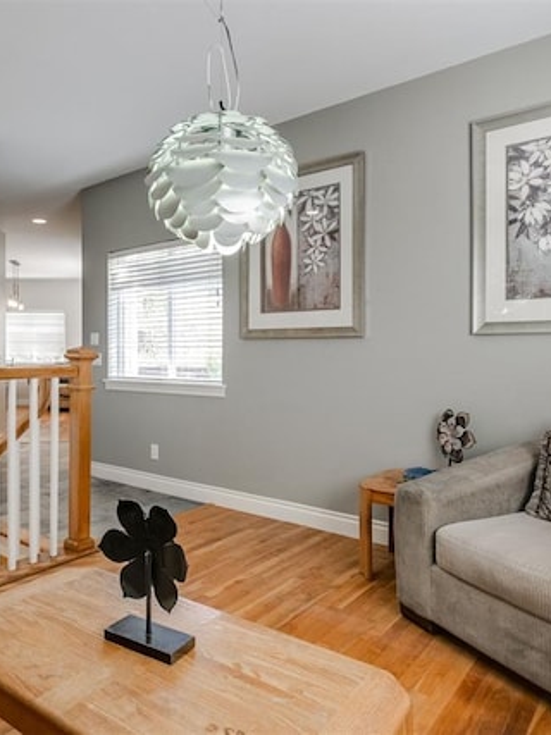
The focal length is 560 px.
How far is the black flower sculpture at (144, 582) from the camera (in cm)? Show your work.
Endpoints: (155, 505), (164, 663)
True size ≈ 34.9 cm
Size in pixels = √((164 - 155)² + (663 - 505)²) = 158 px
Distance = focal length · true size / size in pixels = 560 · 34.9 / 158 = 123.7 cm
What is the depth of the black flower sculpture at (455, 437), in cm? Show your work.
Endpoints: (449, 408), (449, 465)
True size ≈ 28.0 cm
Size in pixels = 465 - 408 = 57 px
Distance = focal length · true size / size in pixels = 560 · 28.0 / 57 = 275.1 cm
